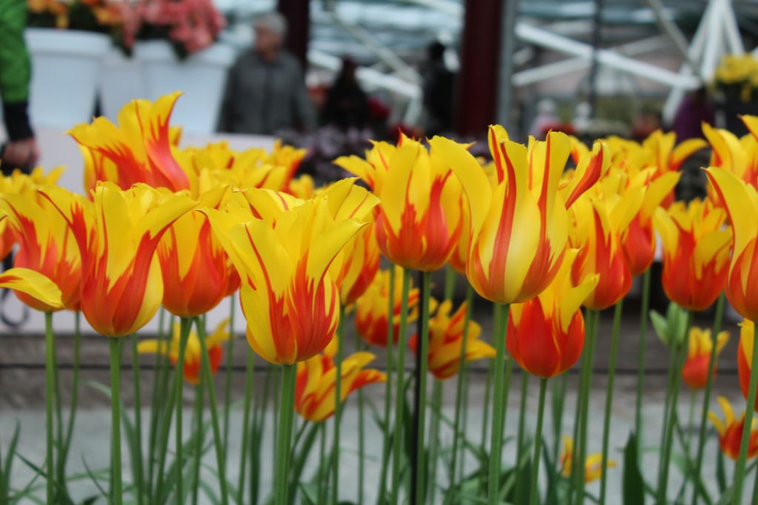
Whats the length of the tulip at column 286, row 275
Answer:
0.072 m.
how far between the green stem at column 460, row 382 and the red and yellow tulip at column 519, row 211
Answer:
They're about 0.273 m apart.
Could you tell me the width of the red and yellow tulip at column 519, row 211?
Answer:
About 0.073 m across.
